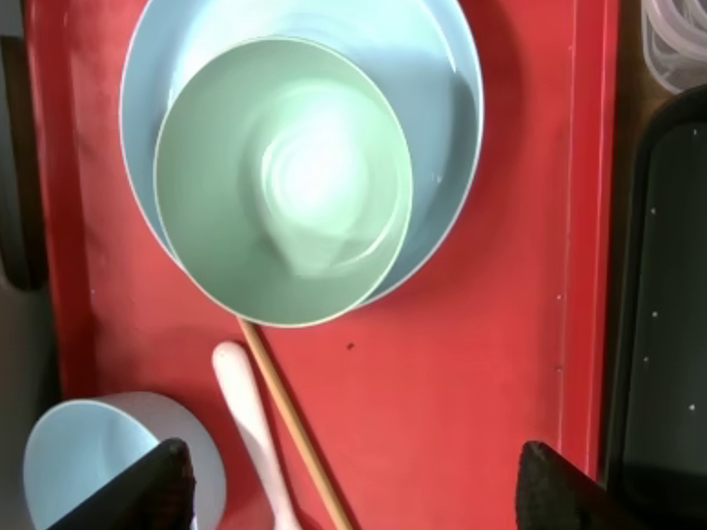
[request] With 30cm more along my pointing direction, would I still be short of the red tray seen at (450, 374)? Yes or no?
[reply] no
[request] Is the red tray seen at (450, 374) left or right of the gripper, and by how much?
[reply] It's 4.5cm to the right.
